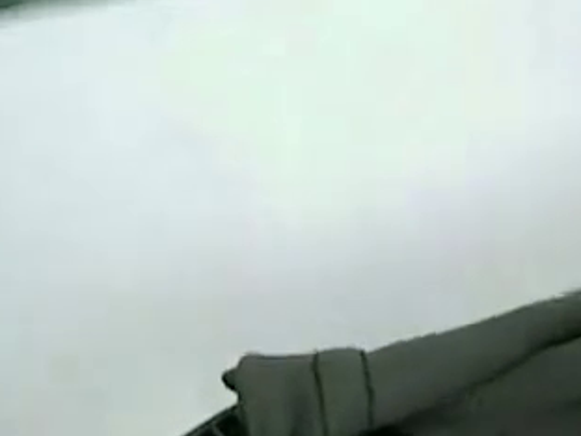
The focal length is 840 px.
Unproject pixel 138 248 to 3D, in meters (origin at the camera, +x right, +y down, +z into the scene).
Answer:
(-0.053, 0.011, 0.300)

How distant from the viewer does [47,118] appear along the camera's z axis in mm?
338

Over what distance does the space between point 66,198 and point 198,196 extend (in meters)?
0.053

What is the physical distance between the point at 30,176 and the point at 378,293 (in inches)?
5.76

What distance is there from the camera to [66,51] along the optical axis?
13.78 inches

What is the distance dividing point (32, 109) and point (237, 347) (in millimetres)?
137

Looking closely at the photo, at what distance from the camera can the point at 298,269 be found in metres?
0.277

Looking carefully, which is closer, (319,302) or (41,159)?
(319,302)

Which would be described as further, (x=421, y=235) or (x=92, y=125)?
(x=92, y=125)

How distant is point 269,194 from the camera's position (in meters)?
0.293

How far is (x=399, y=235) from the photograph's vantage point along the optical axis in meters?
0.271

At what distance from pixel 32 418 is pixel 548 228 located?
7.11 inches

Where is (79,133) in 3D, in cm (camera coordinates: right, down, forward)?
(-8.0, -3.2, 33.0)

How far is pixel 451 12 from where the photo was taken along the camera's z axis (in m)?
0.301

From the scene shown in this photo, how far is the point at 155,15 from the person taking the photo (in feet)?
1.127

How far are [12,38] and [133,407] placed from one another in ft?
0.565

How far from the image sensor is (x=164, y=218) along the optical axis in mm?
302

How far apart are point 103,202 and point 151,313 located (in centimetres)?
5.1

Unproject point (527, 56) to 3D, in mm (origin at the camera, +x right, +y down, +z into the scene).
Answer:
(80, -54, 284)

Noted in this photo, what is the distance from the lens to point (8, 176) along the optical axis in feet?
1.088

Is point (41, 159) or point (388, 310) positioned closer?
point (388, 310)
